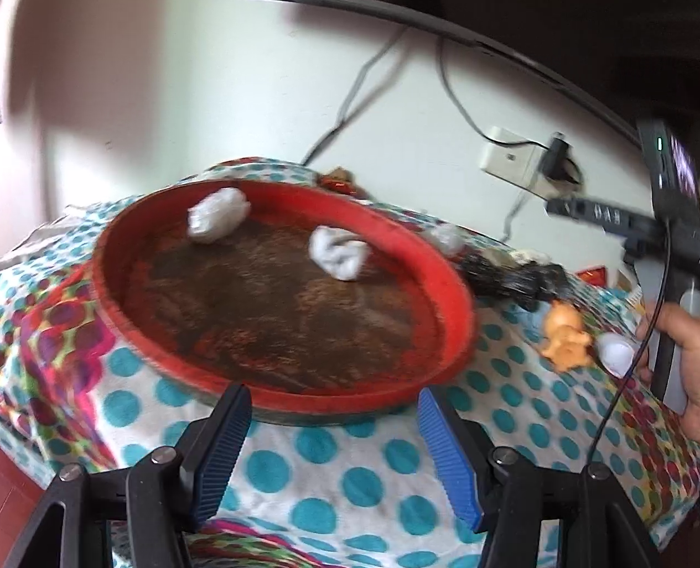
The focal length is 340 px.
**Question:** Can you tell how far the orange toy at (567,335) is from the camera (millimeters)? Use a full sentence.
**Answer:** The range from the camera to the orange toy at (567,335) is 286 mm.

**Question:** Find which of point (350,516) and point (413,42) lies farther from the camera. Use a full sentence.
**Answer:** Of point (350,516) and point (413,42), the one farther from the camera is point (413,42).

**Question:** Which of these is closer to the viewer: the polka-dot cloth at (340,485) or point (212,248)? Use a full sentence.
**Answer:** Of the polka-dot cloth at (340,485) and point (212,248), the shallower in depth is the polka-dot cloth at (340,485).

